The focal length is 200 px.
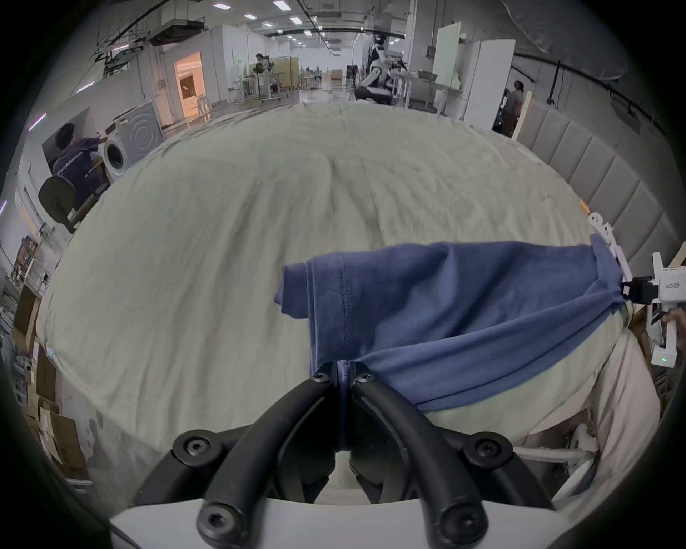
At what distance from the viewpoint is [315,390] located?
0.08 metres

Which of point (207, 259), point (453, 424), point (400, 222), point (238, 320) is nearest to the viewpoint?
point (453, 424)

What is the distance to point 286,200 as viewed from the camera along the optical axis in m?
0.22

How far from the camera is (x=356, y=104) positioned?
0.68m

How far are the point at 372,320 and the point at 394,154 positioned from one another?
32.3 centimetres

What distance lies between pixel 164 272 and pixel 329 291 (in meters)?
0.18

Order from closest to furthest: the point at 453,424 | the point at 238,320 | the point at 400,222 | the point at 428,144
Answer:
the point at 453,424, the point at 238,320, the point at 400,222, the point at 428,144

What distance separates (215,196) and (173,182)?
0.16 m

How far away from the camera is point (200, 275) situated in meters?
0.16

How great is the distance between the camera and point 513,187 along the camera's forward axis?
31.6 cm

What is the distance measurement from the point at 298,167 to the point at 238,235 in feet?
0.49

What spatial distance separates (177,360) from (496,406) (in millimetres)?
250

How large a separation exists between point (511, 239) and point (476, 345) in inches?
7.45

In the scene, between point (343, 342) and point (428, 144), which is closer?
point (343, 342)

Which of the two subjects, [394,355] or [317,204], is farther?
[317,204]

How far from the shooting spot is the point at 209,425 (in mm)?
94

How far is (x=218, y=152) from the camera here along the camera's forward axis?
0.34 metres

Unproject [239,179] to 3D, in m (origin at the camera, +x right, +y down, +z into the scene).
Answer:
(-0.155, -0.142, 0.256)

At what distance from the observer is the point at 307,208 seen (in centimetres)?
21.5

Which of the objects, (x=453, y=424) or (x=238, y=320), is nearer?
(x=453, y=424)

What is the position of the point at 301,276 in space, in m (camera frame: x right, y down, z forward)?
(-0.026, 0.001, 0.125)

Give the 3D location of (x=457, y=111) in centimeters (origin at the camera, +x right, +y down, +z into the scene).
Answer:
(201.6, -288.7, 243.7)

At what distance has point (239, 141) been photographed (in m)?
0.37
